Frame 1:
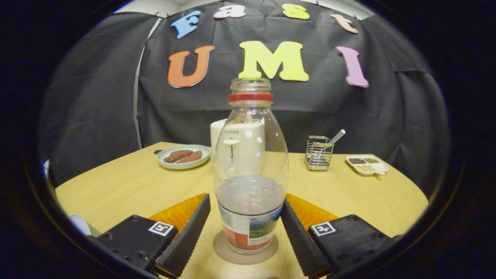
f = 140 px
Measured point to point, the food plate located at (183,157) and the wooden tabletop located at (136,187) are 236 millimeters apart.
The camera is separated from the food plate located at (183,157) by 487 millimeters.
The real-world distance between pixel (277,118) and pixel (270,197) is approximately 562 millimeters.
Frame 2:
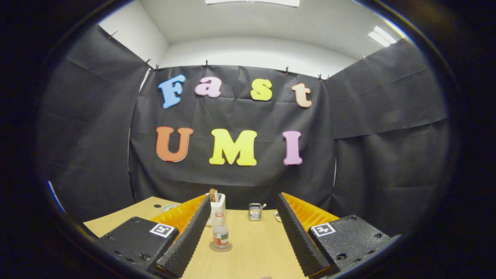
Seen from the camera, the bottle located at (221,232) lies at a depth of 407 millimeters.
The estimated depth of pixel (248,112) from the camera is 1151 millimeters.
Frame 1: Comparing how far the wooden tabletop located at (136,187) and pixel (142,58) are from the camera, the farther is pixel (142,58).
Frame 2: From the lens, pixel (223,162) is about 1014 millimeters away.
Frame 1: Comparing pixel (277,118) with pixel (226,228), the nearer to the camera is pixel (226,228).
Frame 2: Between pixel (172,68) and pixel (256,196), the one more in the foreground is pixel (256,196).
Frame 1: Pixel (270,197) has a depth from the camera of 97 millimeters.
